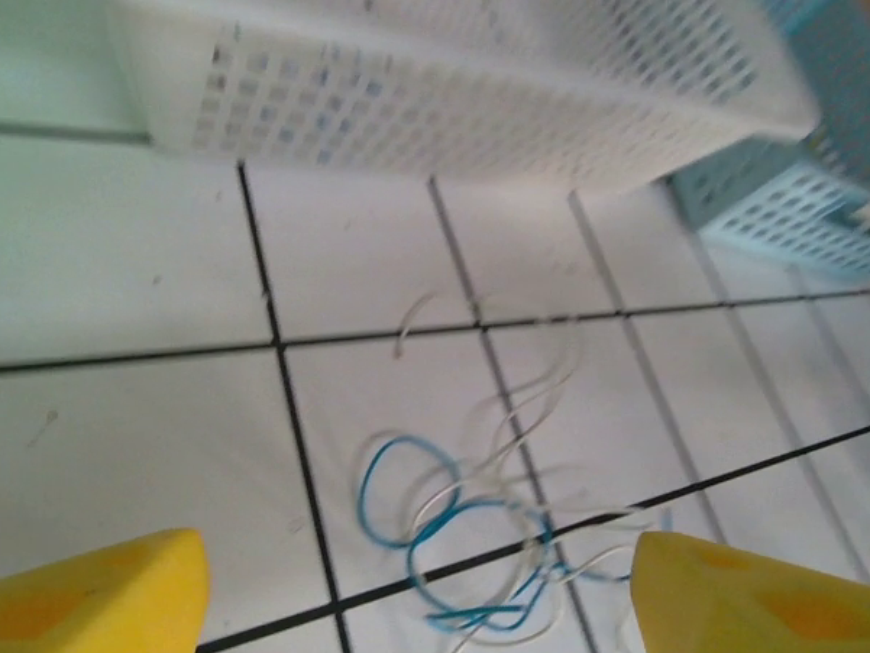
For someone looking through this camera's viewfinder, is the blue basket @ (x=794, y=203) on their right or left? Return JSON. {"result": "right"}
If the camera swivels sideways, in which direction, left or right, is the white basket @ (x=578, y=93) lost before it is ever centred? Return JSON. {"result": "left"}
